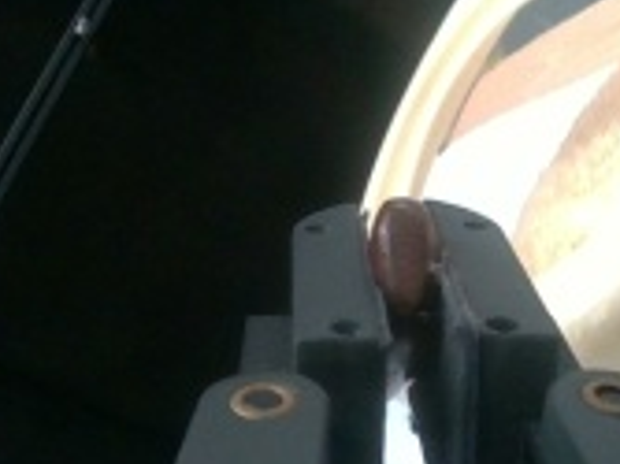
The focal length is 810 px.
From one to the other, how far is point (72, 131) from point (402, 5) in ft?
2.27

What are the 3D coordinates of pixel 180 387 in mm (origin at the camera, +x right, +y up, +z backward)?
(-216, -260, -1344)

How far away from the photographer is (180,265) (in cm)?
136.8

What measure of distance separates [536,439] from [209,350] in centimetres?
132.1

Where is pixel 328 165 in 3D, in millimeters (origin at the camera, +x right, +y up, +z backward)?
(35, 125, -1509)

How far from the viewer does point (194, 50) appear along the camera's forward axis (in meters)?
1.42

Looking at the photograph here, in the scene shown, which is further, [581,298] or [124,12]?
[124,12]

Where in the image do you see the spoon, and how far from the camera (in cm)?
(399, 243), 10.0 cm

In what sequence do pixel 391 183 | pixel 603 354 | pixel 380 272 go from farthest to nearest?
pixel 391 183 → pixel 603 354 → pixel 380 272

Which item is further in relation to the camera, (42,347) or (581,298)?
(42,347)

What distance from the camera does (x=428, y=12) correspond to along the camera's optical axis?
1.59 metres

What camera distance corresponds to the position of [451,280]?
90 millimetres

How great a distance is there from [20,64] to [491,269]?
1.30 meters

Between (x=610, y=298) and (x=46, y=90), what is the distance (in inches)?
49.04

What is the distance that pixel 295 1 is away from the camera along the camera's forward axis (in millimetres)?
1518

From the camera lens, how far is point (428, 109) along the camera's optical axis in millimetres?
296

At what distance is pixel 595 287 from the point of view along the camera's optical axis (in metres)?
0.15

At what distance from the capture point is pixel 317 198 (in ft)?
4.89
